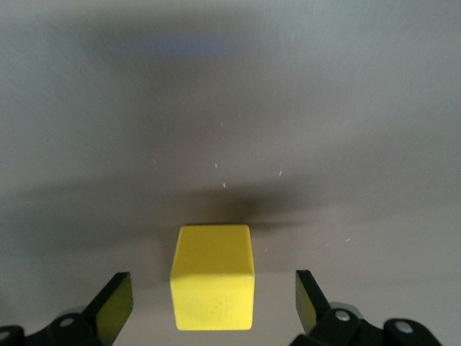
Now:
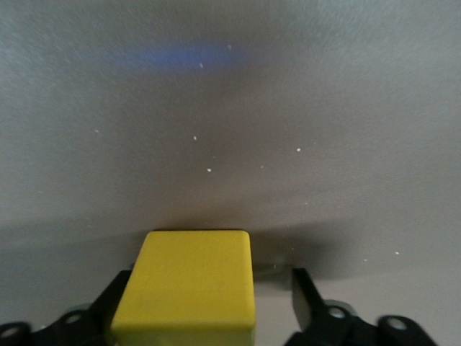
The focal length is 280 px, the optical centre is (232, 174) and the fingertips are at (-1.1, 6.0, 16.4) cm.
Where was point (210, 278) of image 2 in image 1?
[226, 253]
